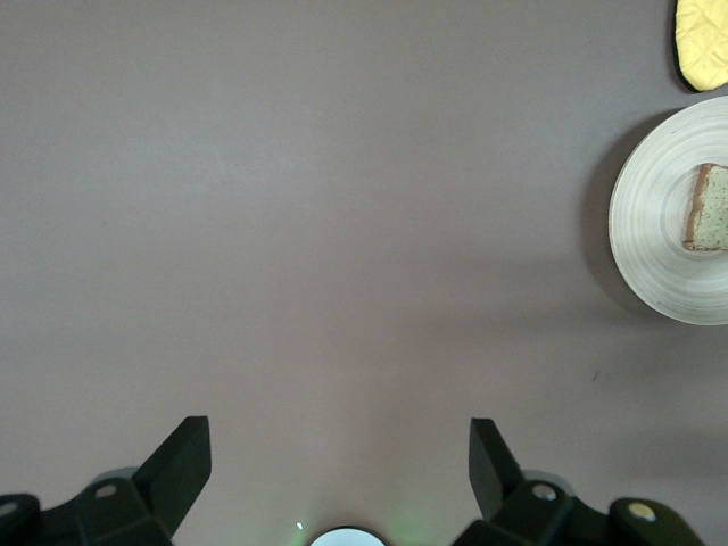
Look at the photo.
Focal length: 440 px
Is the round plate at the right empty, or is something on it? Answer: The plate has a piece of bread on it.
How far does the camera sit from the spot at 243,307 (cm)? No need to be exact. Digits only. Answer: 64
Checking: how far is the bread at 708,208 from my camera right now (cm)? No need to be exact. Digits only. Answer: 58
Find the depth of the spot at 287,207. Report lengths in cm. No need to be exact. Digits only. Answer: 62
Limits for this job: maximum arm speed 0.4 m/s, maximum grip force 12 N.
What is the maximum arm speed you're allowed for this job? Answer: The maximum arm speed is 0.4 m/s.
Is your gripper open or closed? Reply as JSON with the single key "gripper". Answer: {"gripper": "open"}
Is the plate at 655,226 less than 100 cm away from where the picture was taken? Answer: Yes.
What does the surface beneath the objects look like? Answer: It is a plain, smooth, greyish surface with a slight sheen.
